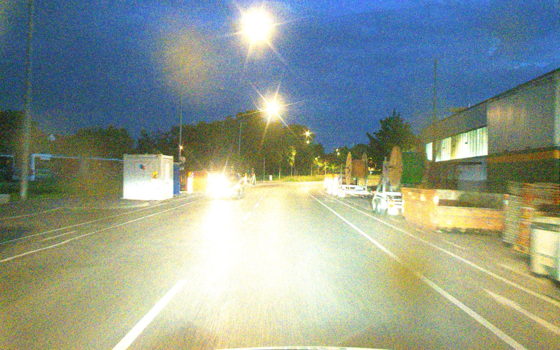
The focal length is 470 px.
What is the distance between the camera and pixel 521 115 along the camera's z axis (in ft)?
71.8

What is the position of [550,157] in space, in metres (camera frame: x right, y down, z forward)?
(11.04, -0.60, 19.52)

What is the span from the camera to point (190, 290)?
648 cm

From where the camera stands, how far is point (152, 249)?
31.7ft

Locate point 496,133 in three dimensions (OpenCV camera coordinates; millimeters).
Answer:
(10905, -1887, 24225)

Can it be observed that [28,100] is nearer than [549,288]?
No

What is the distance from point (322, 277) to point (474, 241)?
6271 mm

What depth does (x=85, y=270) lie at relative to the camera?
7.69m

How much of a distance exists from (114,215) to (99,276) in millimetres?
10694

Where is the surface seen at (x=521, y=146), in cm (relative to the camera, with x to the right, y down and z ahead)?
(1094, -112, 2176)

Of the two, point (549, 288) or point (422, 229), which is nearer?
point (549, 288)

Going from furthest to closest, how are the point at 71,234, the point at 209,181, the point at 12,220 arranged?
1. the point at 209,181
2. the point at 12,220
3. the point at 71,234

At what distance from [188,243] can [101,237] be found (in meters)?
2.50

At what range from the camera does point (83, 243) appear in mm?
10647

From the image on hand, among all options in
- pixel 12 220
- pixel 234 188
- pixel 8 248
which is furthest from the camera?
pixel 234 188

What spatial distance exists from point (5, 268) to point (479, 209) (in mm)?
11723

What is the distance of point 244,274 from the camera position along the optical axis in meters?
7.29

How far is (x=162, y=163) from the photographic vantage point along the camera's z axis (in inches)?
1076

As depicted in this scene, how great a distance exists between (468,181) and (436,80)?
14.1 meters

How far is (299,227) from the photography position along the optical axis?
1340 centimetres

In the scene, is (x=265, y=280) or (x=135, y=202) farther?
(x=135, y=202)

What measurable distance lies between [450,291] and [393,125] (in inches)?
2452

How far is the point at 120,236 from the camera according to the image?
1175 centimetres
